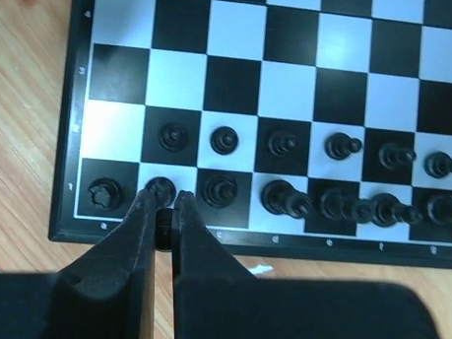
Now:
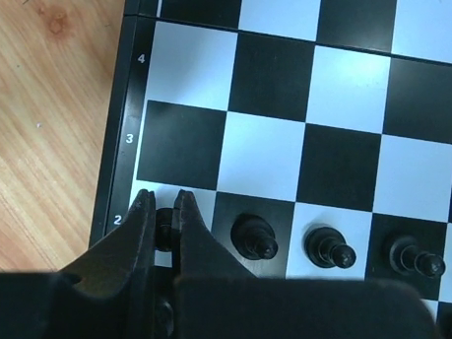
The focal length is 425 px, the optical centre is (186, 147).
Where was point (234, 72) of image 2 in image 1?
[155, 21]
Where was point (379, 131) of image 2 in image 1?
[261, 58]
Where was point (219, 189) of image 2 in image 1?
[147, 104]
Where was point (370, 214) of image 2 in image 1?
[256, 117]
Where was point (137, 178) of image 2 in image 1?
[88, 99]
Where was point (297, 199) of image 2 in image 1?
[203, 108]
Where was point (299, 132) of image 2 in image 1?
[203, 61]
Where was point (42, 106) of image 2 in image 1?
[18, 54]
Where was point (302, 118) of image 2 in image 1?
[204, 51]
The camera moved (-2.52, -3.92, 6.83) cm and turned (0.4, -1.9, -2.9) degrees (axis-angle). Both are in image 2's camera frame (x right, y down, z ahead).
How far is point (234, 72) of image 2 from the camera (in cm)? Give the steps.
Same point in image 1: (155, 21)
Lens distortion: small
With the camera's turn undone = (155, 21) rotated by (-0.4, 1.9, 2.9) degrees = (175, 23)
Disparity in x = 175 - 234 = -59 px
Pixels from centre = 175 - 186 = -11 px
Depth = (focal length · move right - pixels from centre · move ahead) / disparity = (425 · (-2.52) - (-11) · 6.83) / (-59) = (-1071 - (-75.13)) / (-59) = -995.87 / (-59) = 16.9 cm
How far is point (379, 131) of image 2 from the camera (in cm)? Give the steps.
Same point in image 1: (261, 58)
Lens distortion: small
With the camera's turn undone = (261, 58) rotated by (-0.4, 1.9, 2.9) degrees = (280, 65)
Disparity in x = 280 - 379 = -99 px
Pixels from centre = 280 - 186 = 94 px
Depth = (focal length · move right - pixels from centre · move ahead) / disparity = (425 · (-2.52) - 94 · 6.83) / (-99) = (-1071 - 642.02) / (-99) = -1713.02 / (-99) = 17.3 cm
